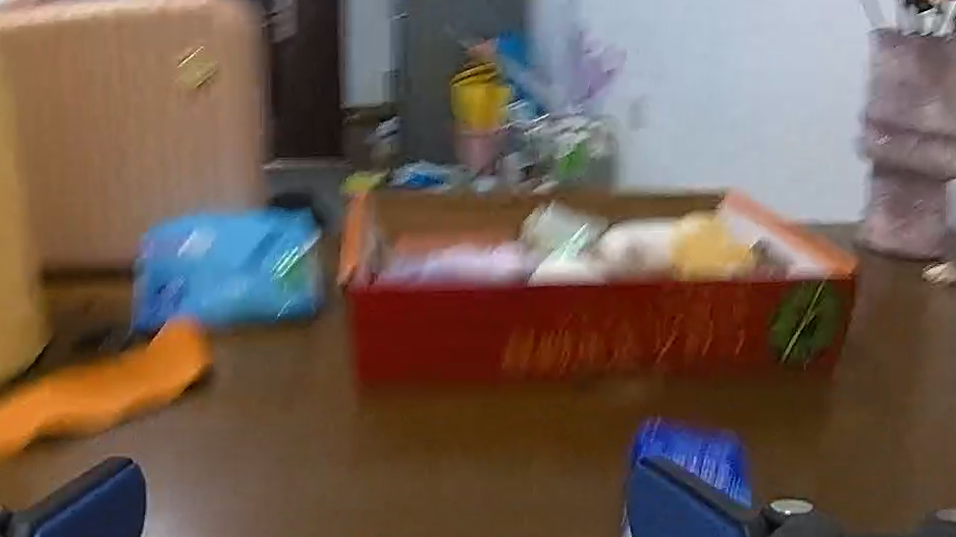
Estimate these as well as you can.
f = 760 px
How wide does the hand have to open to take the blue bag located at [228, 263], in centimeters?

roughly 8.5 centimeters

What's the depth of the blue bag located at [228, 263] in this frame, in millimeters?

That's 528 millimeters.

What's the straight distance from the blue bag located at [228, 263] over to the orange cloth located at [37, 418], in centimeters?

Best guess: 18.1 centimeters.

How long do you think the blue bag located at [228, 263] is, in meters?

close to 0.137 meters

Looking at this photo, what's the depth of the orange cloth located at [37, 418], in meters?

0.397 meters or so.

